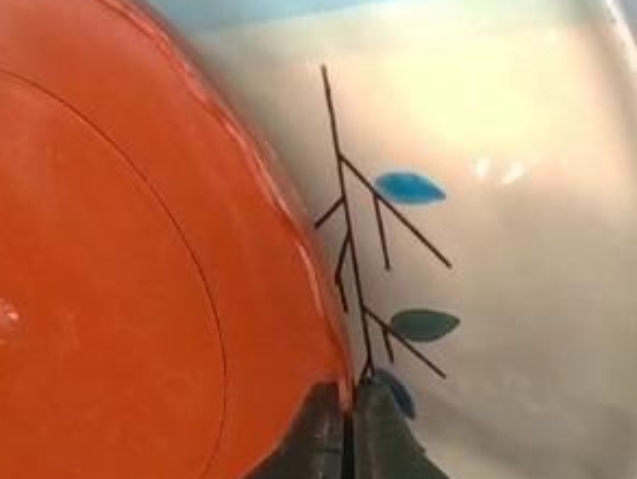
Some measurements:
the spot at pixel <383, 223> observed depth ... 15.4 centimeters
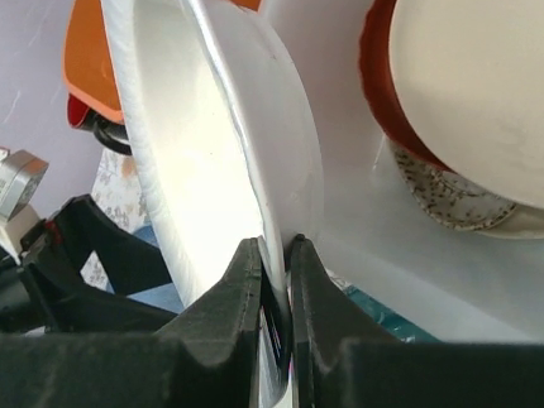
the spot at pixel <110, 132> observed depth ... 61.1 centimeters
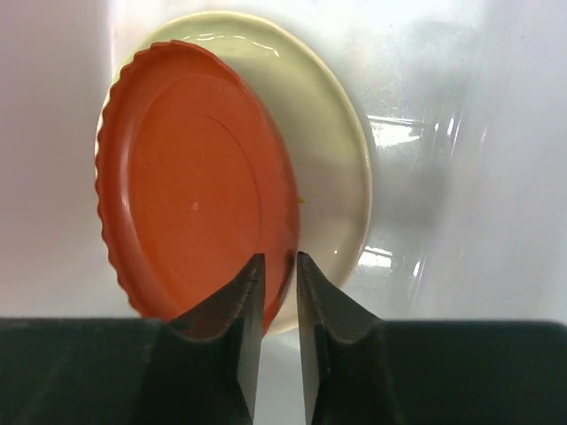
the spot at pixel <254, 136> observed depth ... 17.5 centimeters
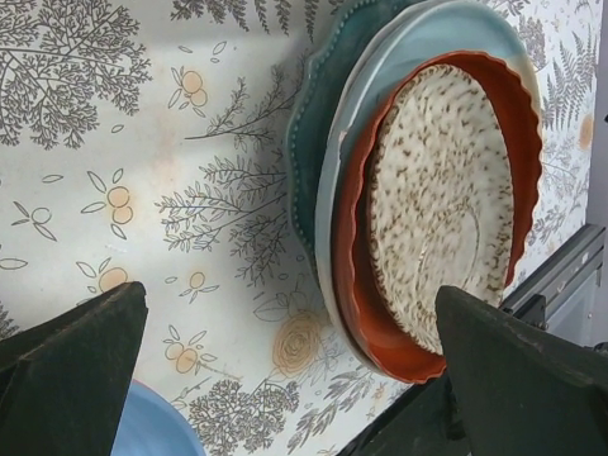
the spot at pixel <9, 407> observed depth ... 7.8 centimeters
